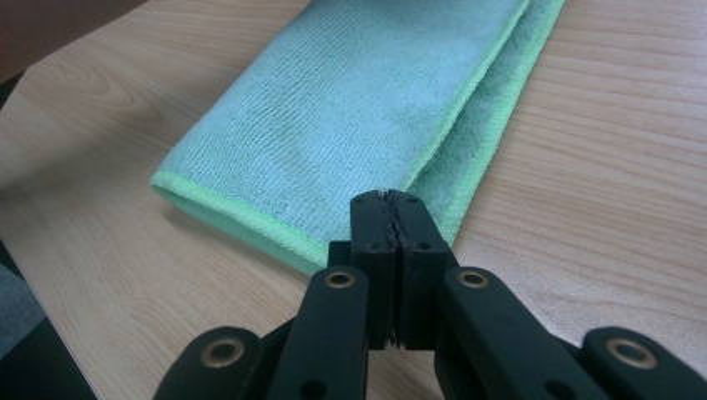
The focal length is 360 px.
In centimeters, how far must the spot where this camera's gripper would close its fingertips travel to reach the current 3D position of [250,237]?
4.7

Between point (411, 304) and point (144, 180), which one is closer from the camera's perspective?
point (411, 304)

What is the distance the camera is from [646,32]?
0.502 feet

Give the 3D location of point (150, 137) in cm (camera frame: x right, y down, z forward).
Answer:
(-11.5, -3.6, 20.5)

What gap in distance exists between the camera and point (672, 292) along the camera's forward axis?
0.10 meters

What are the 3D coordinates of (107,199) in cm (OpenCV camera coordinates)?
(-12.3, -0.1, 18.2)

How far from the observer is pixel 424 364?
0.325 ft

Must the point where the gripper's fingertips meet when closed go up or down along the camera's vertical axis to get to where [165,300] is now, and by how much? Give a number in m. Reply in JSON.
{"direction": "down", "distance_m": 0.029}

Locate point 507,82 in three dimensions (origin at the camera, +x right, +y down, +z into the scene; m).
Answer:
(0.064, -0.049, 0.149)

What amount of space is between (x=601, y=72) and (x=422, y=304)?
133 mm

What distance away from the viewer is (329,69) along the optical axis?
16.1 cm

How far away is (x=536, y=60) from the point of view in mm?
160

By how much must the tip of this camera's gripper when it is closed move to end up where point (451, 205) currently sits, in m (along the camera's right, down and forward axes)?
(0.024, -0.007, 0.007)

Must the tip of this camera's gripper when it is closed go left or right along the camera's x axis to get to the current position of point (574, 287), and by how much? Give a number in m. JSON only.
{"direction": "right", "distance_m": 0.054}

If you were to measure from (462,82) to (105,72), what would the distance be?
10.79 inches

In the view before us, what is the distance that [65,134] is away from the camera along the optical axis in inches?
9.21

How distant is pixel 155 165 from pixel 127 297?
0.244ft

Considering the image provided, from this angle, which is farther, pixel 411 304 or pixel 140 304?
pixel 140 304

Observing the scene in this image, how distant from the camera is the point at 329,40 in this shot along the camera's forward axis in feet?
0.56

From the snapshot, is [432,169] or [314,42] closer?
[432,169]

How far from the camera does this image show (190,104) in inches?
8.47

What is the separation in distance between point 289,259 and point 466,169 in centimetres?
6.6

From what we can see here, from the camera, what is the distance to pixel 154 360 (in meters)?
0.12

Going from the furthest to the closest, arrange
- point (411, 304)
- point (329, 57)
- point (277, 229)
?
point (329, 57)
point (277, 229)
point (411, 304)

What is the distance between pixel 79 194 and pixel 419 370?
0.19m

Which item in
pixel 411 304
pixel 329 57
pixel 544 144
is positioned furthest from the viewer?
pixel 329 57

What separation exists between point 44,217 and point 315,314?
19.8 centimetres
